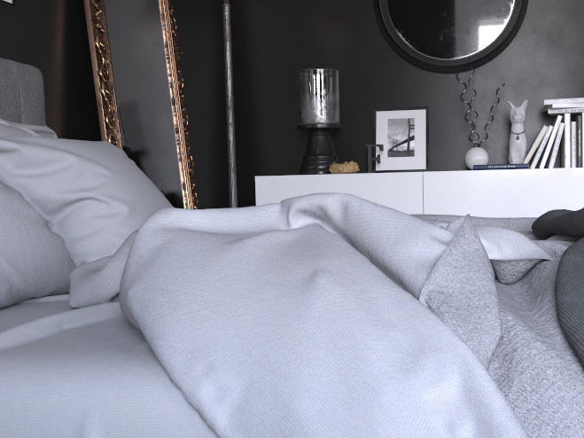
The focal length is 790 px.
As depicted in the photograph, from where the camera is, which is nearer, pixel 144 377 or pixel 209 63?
pixel 144 377

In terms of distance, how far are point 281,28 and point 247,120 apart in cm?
61

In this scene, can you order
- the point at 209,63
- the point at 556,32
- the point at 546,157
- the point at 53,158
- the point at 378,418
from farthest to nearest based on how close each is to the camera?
1. the point at 209,63
2. the point at 556,32
3. the point at 546,157
4. the point at 53,158
5. the point at 378,418

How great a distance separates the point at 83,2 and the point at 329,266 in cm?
276

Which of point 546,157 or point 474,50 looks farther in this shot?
point 474,50

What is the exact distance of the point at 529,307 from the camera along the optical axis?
46.5 inches

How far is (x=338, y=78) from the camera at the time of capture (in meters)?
4.89

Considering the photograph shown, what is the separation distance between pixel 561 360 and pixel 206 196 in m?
4.26

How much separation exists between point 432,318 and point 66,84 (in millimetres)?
2818

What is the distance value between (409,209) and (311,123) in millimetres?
861

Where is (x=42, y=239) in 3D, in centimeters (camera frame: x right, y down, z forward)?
(-55, 5, 178)

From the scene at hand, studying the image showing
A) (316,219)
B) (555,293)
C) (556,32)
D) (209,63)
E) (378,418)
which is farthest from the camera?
(209,63)

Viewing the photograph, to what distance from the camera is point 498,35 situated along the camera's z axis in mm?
4622

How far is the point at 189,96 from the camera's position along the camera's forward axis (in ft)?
16.1

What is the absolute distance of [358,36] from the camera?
4.85 meters

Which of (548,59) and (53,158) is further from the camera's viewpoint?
(548,59)

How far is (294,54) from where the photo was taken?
4954 millimetres

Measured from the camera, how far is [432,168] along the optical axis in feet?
15.7

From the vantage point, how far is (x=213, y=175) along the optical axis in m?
5.12

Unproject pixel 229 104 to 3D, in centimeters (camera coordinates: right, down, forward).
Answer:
(-27, -51, 354)

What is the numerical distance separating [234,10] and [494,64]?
166 centimetres

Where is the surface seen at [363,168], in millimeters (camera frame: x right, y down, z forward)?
(448, -317, 4883)

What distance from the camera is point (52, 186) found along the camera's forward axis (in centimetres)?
218
